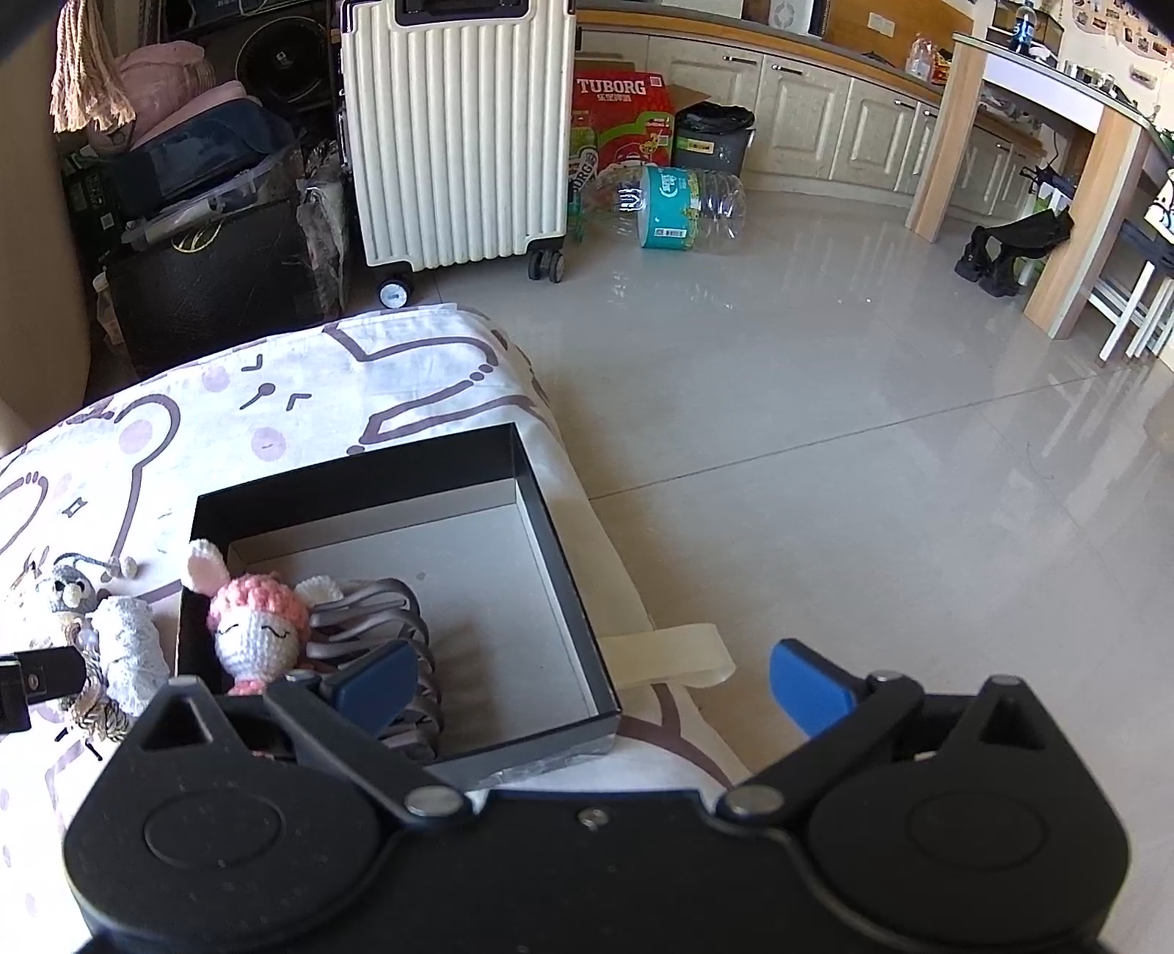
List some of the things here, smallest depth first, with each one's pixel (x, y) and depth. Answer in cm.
pink crochet doll: [260, 624]; 21.8 cm
coiled gray cable: [370, 615]; 24.3 cm
black open box: [464, 519]; 34.2 cm
white suitcase: [456, 112]; 62.5 cm
black bag: [247, 275]; 63.4 cm
red Tuborg box: [621, 115]; 94.1 cm
black bag: [706, 117]; 97.1 cm
large clear plastic bottle: [616, 199]; 97.8 cm
black trash bin: [709, 135]; 99.8 cm

